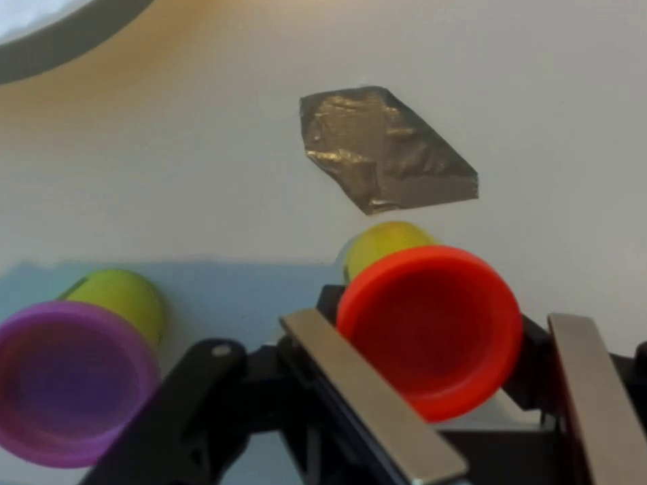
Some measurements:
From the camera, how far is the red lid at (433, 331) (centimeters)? 13.9 cm
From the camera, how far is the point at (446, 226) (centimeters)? 19.5 cm
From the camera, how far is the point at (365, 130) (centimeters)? 18.1 cm
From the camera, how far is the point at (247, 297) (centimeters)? 19.4 cm
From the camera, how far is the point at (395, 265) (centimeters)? 12.9 cm
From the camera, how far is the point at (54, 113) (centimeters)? 16.8 cm
